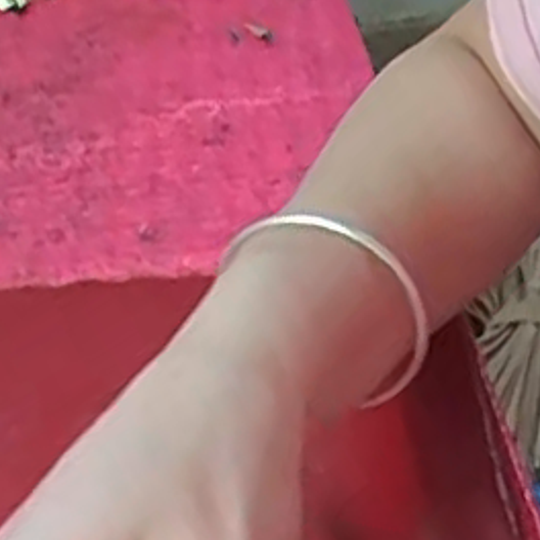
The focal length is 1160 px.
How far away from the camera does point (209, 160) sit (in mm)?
526

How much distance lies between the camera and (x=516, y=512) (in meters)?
0.340

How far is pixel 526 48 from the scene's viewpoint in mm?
339

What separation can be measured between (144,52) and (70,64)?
38 mm

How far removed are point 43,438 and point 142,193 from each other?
0.516 feet

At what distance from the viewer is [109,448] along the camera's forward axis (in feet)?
0.692

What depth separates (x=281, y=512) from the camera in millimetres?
218

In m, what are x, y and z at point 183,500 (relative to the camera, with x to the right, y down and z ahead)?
(-0.015, 0.040, 0.203)

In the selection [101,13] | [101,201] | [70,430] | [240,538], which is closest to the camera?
[240,538]

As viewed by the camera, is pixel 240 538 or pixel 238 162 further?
pixel 238 162

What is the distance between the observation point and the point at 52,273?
46.7 centimetres

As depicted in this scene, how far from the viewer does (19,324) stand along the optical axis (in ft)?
1.392

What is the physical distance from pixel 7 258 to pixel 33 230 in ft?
0.077

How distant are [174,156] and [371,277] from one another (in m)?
0.254

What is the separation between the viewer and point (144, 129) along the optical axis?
1.778 feet

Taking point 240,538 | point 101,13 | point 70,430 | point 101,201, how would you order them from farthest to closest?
point 101,13 → point 101,201 → point 70,430 → point 240,538

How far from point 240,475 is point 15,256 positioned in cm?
28.7

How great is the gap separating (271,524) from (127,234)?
11.22 inches

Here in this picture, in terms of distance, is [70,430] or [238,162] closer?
[70,430]

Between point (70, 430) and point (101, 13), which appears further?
point (101, 13)

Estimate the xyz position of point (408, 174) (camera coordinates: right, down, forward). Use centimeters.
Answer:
(3.9, -2.7, 33.2)

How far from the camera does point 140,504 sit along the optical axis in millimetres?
202

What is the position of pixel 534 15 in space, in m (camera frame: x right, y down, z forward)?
(0.076, -0.073, 0.333)
